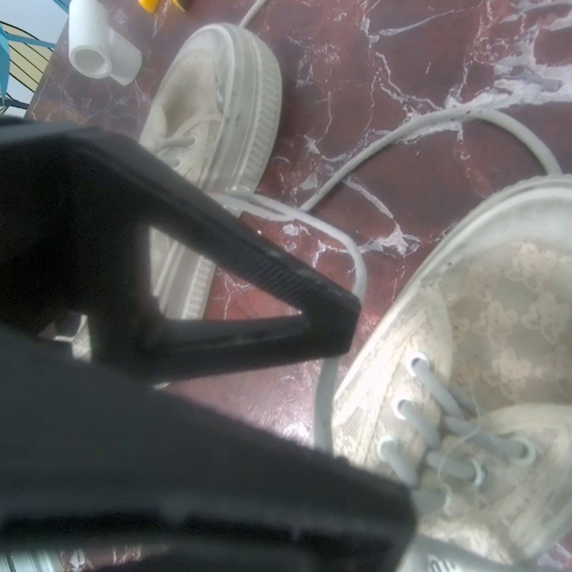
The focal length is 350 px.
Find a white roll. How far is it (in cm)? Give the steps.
Pixel: (101, 53)
Edges: (72, 64), (114, 30)
Apparent span = √((114 - 72)² + (64 - 30)²) = 54 px
Real span ≈ 5.0 cm
Distance = focal length × real span / apparent span = 350 × 5.0 / 54 = 32.4 cm
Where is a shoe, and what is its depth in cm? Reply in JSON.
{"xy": [505, 393], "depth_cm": 13.0}
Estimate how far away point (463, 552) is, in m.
0.12
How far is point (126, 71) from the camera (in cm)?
35.7
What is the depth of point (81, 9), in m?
0.33
